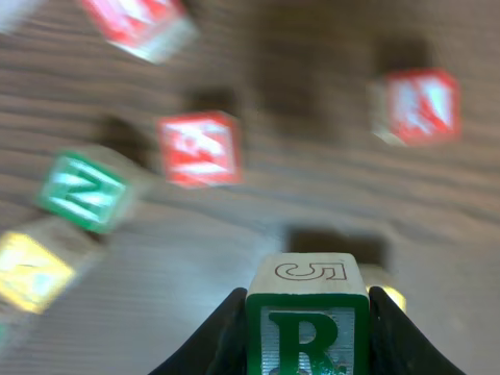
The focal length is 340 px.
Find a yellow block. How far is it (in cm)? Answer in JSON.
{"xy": [20, 270], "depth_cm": 15.6}
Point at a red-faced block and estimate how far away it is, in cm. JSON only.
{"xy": [414, 94], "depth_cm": 15.6}
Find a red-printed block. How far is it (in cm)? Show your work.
Location: (198, 134)
Endpoints: (196, 114), (203, 185)
Span in pixels = sqrt((203 - 196)**2 + (185 - 114)**2) = 71 px
Real span ~ 3.2 cm
Depth = focal length * real span / span in pixels = 340 * 3.2 / 71 = 15.3 cm
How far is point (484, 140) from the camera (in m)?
0.193
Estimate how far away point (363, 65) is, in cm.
18.1
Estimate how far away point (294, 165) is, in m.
0.188
